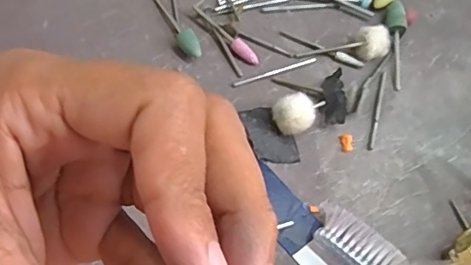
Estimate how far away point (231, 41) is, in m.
0.255
